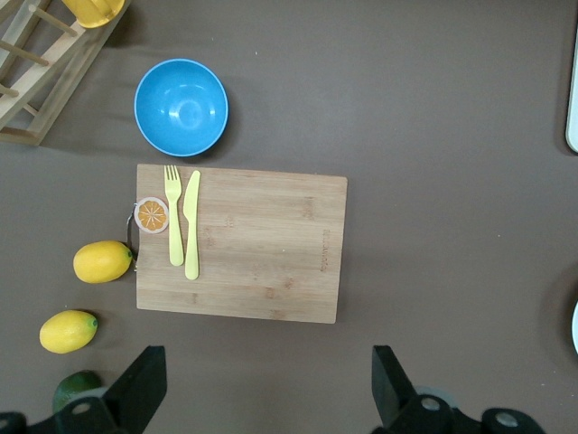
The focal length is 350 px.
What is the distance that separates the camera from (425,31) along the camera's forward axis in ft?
1.713

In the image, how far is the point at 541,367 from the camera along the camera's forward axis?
57.9 centimetres

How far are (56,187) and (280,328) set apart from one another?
0.433 meters

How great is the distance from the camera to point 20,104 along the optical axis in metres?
0.476

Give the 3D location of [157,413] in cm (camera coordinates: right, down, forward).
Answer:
(-23.5, 33.7, 60.6)

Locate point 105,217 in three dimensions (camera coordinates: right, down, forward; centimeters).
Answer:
(-30.5, -0.6, 56.8)

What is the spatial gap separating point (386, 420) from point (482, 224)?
1.692 ft

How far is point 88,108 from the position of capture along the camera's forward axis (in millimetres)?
548

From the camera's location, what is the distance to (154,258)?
1.846 feet

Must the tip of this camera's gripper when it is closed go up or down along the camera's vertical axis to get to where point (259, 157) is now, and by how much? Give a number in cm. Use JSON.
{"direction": "up", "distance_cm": 16.1}

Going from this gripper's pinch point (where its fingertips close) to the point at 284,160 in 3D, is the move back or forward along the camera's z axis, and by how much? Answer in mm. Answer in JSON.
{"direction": "forward", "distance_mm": 386}

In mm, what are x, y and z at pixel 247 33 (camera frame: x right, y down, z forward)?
(-67, -286, 529)

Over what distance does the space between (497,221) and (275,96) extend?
0.402 meters

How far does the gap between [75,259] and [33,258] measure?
0.116 meters

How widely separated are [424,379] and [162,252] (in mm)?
483

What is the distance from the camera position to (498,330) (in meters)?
0.574

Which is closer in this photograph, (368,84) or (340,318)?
(368,84)

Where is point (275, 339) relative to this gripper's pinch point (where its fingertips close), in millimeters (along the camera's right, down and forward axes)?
(-18, 136, 421)

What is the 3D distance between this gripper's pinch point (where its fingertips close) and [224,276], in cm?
41.2

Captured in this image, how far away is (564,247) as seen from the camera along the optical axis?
1.821 feet

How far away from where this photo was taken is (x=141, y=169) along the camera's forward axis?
1.791 ft

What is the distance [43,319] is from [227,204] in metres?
0.379

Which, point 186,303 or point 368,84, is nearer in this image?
point 368,84

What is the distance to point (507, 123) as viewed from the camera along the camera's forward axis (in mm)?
535
